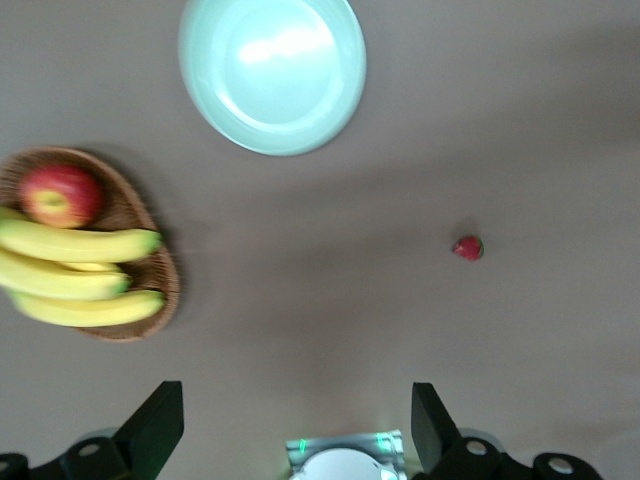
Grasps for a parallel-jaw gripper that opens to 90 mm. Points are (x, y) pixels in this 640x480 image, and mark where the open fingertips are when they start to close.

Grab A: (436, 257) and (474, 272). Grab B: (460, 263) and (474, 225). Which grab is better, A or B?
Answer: B

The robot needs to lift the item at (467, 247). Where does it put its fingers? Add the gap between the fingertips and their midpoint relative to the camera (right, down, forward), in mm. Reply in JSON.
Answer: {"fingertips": [[464, 261], [469, 228]], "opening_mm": 47, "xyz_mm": [188, 1, 506]}

